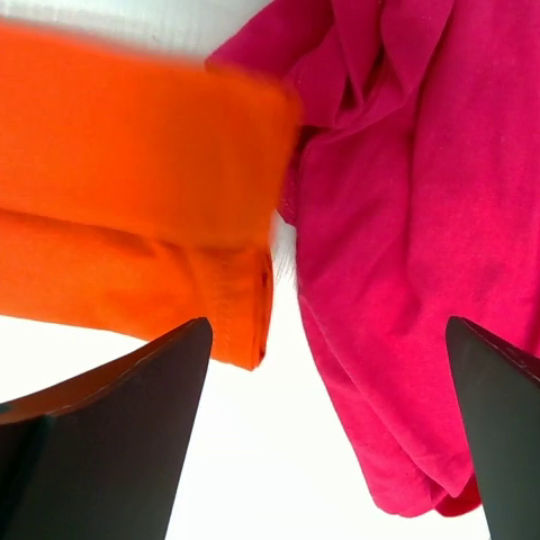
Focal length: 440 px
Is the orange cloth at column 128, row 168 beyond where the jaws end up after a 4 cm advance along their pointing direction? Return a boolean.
true
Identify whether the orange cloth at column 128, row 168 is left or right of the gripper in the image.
Left, no doubt.
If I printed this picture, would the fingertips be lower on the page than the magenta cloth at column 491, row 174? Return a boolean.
True.
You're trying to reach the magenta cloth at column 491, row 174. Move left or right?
From what I can see, right.
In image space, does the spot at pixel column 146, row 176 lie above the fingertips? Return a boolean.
True.
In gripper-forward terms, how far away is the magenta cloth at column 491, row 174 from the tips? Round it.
Looks like 7 cm.
